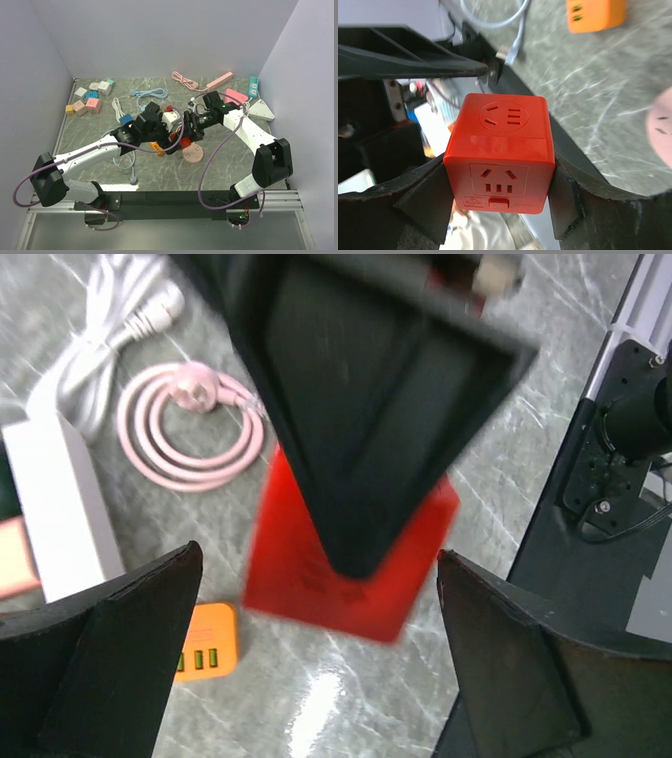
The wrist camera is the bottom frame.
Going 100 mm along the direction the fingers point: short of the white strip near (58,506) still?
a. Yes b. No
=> b
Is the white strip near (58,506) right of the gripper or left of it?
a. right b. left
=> b
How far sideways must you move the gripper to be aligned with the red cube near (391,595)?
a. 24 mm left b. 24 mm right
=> b
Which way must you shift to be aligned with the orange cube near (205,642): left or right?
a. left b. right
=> a
